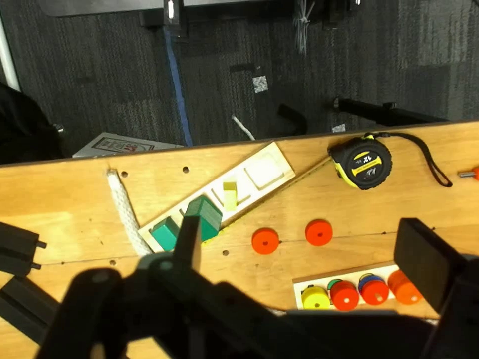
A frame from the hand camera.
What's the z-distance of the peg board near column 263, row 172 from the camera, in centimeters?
47.6
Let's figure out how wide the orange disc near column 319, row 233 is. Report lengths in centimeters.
3.7
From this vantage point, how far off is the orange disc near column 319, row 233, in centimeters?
50.2
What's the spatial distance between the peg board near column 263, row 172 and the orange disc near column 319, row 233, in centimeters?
11.7
